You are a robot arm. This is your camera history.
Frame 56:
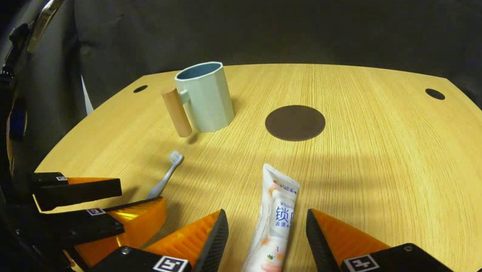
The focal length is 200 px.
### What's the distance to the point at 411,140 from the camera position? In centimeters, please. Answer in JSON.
{"answer_cm": 19.3}

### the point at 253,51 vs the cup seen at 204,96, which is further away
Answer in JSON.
{"answer": "point at 253,51"}

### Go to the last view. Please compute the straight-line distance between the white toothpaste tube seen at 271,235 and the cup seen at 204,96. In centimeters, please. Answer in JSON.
{"answer_cm": 20.8}

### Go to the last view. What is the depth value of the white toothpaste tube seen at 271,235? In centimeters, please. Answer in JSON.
{"answer_cm": 13.6}

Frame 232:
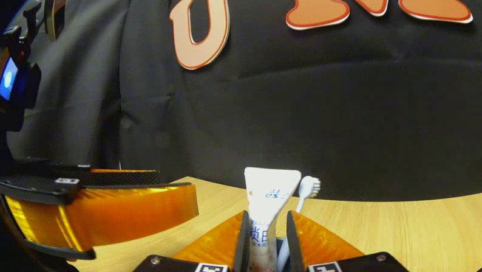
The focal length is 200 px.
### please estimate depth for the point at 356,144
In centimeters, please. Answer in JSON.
{"answer_cm": 29.5}

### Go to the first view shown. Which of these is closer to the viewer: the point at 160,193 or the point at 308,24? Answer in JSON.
{"answer": "point at 160,193"}

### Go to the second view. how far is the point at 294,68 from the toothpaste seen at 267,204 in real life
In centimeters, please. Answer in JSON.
{"answer_cm": 28.1}

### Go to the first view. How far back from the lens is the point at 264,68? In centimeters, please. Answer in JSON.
{"answer_cm": 49.0}

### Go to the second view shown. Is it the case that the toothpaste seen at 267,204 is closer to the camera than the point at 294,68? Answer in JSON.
{"answer": true}

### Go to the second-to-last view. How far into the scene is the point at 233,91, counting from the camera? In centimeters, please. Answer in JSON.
{"answer_cm": 40.8}

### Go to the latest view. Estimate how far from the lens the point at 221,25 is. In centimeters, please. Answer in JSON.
{"answer_cm": 40.0}

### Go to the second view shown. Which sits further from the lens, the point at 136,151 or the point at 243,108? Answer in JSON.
{"answer": "point at 136,151"}

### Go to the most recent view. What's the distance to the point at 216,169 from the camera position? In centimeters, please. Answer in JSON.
{"answer_cm": 56.5}

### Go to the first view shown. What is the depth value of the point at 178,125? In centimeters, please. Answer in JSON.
{"answer_cm": 26.2}

